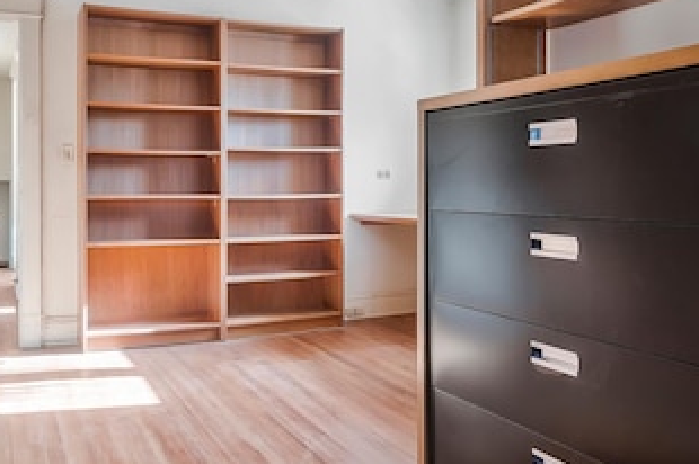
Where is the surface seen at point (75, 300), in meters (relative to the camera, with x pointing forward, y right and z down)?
(4.00, -1.69, 0.42)

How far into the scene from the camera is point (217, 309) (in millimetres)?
4197

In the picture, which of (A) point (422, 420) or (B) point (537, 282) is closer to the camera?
(B) point (537, 282)

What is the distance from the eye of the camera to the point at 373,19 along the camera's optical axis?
5.01 metres

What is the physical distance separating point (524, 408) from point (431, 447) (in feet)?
1.48

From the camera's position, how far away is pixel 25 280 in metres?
3.85

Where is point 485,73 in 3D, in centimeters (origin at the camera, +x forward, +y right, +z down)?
(218, 42, -51)

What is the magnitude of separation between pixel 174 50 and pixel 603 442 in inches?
136

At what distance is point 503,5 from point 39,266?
121 inches

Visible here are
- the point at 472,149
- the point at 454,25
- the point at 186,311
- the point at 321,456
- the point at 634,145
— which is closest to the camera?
the point at 634,145

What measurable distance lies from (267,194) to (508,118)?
2.83 m

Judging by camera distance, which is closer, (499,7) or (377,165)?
(499,7)

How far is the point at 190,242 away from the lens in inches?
158

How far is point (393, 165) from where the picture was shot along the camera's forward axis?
5.12 metres

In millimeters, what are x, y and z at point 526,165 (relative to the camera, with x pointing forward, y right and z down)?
(1741, 426, -169)

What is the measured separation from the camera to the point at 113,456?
2.35 m

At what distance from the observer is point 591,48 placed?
221 cm

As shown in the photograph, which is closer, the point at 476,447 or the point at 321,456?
the point at 476,447

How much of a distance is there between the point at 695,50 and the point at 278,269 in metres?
3.58

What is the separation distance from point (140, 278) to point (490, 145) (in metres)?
2.92

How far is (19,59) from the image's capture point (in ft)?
12.6

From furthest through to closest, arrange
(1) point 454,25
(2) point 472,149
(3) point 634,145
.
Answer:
1. (1) point 454,25
2. (2) point 472,149
3. (3) point 634,145

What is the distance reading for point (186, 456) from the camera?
7.83 feet
